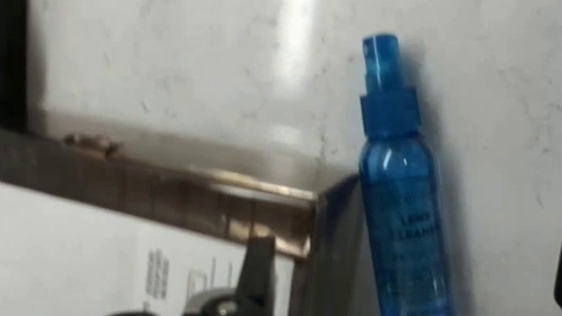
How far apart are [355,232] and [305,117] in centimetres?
5.7

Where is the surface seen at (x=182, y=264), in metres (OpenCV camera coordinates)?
(-0.036, 0.039, 0.191)

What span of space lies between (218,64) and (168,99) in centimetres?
3.3

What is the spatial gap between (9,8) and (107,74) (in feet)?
0.180

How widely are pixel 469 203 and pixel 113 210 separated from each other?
14.5 centimetres

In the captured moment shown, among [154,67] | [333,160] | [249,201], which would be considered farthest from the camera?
[154,67]

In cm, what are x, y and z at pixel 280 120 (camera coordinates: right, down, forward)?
(0.0, -1.7, 24.8)

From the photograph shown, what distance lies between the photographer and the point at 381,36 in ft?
0.672

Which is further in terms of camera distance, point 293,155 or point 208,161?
point 293,155

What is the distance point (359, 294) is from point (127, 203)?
0.388ft

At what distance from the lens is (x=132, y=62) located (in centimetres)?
27.3

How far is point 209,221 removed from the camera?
0.610ft

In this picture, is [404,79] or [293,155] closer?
[404,79]

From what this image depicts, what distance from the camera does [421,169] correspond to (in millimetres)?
206

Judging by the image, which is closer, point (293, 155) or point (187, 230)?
point (187, 230)

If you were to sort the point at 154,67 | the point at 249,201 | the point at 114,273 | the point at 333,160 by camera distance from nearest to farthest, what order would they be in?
the point at 249,201 < the point at 114,273 < the point at 333,160 < the point at 154,67

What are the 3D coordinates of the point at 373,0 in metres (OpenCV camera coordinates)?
(0.039, -0.066, 0.224)

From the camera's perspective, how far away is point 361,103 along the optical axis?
0.213 meters

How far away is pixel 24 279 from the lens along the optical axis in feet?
0.731

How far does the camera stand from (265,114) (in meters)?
0.250

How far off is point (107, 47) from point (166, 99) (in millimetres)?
41

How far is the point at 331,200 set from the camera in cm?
18.5

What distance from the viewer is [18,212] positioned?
0.219 m
